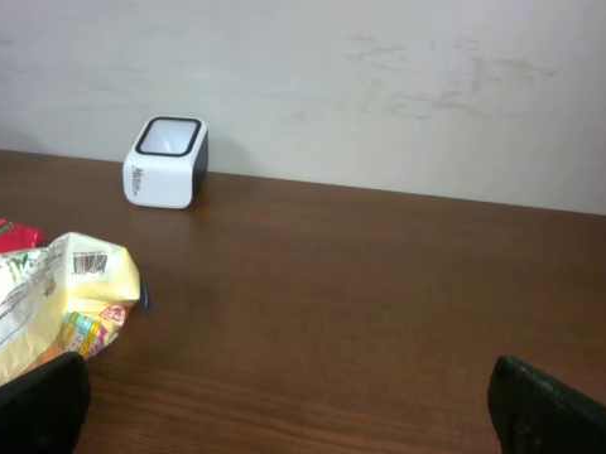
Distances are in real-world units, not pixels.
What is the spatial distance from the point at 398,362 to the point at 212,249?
23.0 centimetres

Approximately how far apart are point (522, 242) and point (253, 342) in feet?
1.181

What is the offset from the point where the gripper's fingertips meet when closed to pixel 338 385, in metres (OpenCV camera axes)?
(0.030, 0.082, 0.208)

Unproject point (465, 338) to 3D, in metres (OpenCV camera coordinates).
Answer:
(0.139, 0.096, 0.356)

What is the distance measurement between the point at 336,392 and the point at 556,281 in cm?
28.8

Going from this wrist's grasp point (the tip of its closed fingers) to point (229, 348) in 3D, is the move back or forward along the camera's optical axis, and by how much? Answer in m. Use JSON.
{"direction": "forward", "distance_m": 0.231}

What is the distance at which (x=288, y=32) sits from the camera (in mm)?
522

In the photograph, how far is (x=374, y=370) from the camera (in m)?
0.318

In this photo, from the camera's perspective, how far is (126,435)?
0.255 meters

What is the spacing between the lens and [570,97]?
20.01 inches

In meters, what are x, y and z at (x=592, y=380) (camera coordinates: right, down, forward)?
(0.225, 0.119, 0.325)

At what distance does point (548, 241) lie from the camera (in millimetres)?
511

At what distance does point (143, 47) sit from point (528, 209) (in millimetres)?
588

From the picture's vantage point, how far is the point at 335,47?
52.2 centimetres

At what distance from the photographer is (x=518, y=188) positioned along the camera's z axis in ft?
1.886

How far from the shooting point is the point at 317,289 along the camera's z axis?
0.401 meters

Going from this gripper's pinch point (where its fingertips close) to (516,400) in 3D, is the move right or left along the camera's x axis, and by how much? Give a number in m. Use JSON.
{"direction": "right", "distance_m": 0.048}

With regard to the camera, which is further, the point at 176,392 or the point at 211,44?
the point at 211,44

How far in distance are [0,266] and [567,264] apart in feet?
1.866

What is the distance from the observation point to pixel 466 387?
31.0 centimetres

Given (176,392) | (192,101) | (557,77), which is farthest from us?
(192,101)

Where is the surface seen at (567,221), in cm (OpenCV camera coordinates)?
(35.5, -0.8, 56.1)

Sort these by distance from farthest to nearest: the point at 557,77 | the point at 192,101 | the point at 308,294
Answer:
1. the point at 192,101
2. the point at 557,77
3. the point at 308,294

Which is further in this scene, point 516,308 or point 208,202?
point 208,202

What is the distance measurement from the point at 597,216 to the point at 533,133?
0.528 ft

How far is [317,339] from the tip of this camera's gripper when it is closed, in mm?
254

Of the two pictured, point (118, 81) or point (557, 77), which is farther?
point (118, 81)
